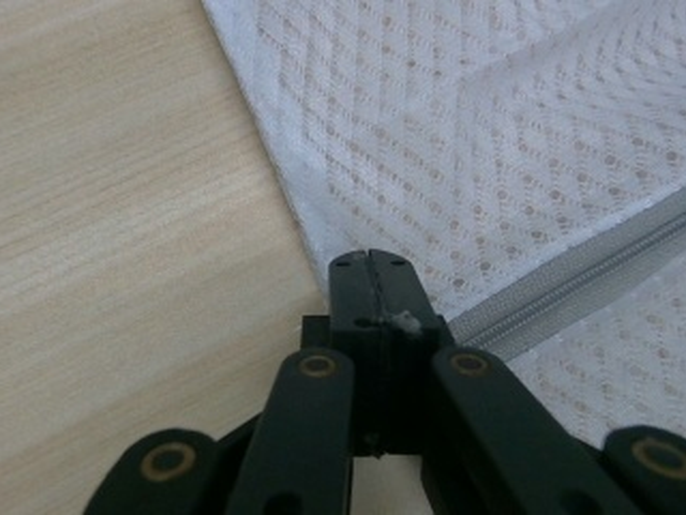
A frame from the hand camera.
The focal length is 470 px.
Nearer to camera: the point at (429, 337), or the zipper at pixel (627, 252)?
point at (429, 337)
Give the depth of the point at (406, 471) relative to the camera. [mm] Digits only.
100
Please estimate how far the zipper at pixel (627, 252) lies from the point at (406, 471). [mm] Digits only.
84
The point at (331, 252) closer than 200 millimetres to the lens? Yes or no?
yes
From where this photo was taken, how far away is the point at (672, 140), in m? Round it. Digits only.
0.14
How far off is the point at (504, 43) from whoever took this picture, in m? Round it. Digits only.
0.13
